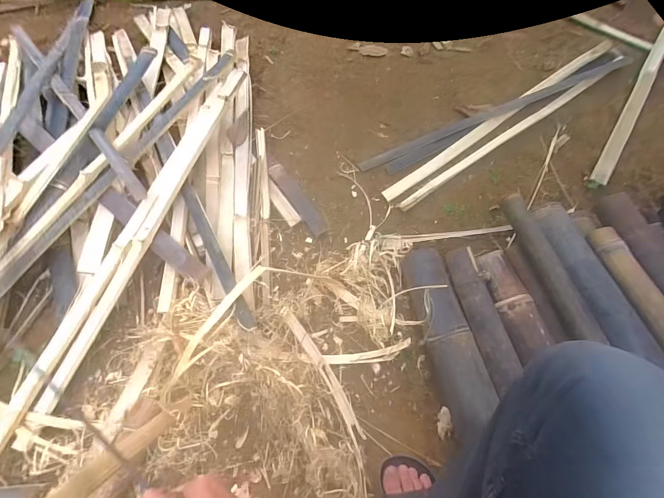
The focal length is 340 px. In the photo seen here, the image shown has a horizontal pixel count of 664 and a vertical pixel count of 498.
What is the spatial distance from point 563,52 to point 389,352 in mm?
1144

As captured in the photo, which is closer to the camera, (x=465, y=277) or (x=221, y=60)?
(x=465, y=277)

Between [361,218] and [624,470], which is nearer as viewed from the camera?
[624,470]

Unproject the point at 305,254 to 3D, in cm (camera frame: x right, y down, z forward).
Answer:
(-6.3, 1.2, 81.5)

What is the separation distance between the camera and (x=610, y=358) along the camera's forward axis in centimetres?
32.3

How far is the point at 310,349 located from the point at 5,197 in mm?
712

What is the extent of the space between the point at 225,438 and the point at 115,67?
3.474ft

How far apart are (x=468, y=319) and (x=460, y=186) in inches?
14.95

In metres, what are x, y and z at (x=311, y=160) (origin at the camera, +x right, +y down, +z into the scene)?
(-0.057, -0.240, 0.938)

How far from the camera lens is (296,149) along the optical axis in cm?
94.7

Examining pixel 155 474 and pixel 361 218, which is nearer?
pixel 155 474

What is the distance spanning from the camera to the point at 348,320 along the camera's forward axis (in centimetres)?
73.6

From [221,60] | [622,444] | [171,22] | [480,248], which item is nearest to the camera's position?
[622,444]

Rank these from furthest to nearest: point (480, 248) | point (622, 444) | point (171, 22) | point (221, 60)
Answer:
point (171, 22) → point (221, 60) → point (480, 248) → point (622, 444)

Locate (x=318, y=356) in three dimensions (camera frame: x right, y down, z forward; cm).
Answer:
(-2.7, 21.6, 69.1)

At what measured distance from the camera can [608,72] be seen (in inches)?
41.97

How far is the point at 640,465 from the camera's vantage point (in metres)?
0.286

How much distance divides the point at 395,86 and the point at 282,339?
0.832 metres

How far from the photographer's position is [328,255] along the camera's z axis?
2.609ft

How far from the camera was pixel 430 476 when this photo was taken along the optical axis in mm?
578

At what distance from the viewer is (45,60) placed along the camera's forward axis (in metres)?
0.953

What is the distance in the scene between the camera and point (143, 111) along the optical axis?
88.9 cm

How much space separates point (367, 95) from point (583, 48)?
0.732 m
